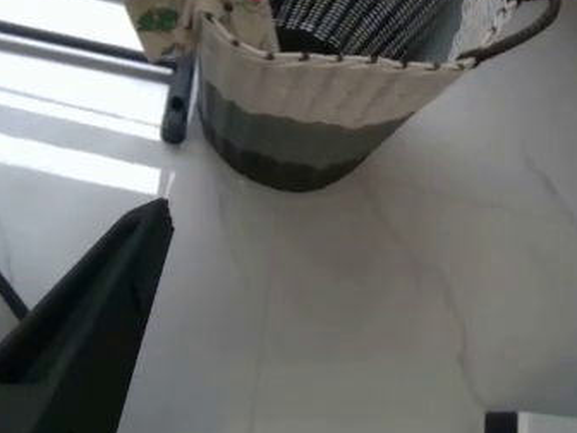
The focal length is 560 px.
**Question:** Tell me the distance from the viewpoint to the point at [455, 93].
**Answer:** 1130mm.

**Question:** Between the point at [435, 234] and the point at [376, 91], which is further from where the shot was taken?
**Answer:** The point at [435, 234].

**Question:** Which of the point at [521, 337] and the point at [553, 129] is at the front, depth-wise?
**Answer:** The point at [521, 337].

